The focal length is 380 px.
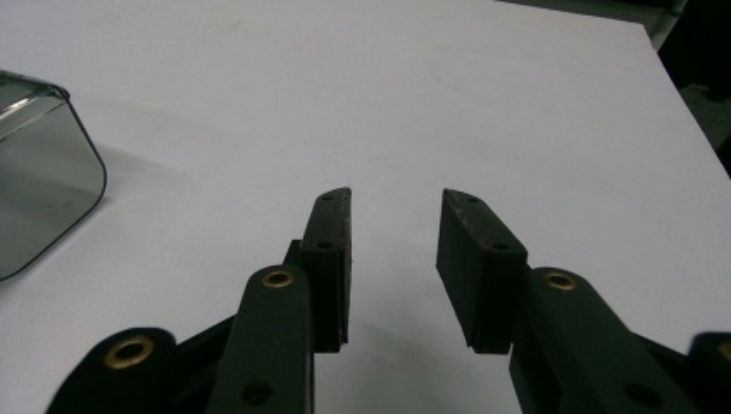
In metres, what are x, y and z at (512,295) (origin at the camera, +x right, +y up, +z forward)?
(0.029, -0.017, 0.073)

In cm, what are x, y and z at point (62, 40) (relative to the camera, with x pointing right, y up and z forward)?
(-21.3, 11.7, 26.3)

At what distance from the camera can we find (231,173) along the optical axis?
175 mm

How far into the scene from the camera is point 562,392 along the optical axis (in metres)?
0.05

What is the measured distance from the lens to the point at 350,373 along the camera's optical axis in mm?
115

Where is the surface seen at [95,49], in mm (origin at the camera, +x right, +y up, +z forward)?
(-186, 109, 257)

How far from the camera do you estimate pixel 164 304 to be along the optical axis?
128 millimetres

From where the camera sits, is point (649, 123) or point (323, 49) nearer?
point (649, 123)

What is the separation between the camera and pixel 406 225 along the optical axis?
0.16m

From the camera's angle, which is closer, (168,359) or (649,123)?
(168,359)

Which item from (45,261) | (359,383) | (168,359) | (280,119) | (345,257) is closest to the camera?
(168,359)

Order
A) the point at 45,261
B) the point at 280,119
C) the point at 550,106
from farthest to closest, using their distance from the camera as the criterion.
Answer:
1. the point at 550,106
2. the point at 280,119
3. the point at 45,261

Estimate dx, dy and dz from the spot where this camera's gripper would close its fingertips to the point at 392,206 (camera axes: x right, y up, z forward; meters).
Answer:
(0.003, 0.007, 0.053)

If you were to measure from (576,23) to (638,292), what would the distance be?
28.9 cm

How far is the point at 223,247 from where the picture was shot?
0.476 ft

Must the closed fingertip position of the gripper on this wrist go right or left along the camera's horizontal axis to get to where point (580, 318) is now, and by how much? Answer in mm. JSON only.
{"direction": "right", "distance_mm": 25}

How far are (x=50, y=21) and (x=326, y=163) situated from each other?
0.27 m

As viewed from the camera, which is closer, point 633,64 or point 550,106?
point 550,106

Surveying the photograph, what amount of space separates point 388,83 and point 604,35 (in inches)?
8.46

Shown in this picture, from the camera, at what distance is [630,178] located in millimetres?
187

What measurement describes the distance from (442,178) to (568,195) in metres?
0.06

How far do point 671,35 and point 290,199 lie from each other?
1.50 m

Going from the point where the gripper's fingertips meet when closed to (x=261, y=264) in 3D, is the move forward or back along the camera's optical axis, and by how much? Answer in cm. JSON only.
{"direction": "forward", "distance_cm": 2.8}

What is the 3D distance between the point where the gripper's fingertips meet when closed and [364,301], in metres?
0.03

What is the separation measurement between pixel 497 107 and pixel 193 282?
191 mm

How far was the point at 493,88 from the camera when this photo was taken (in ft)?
0.80

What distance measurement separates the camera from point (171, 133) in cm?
19.4
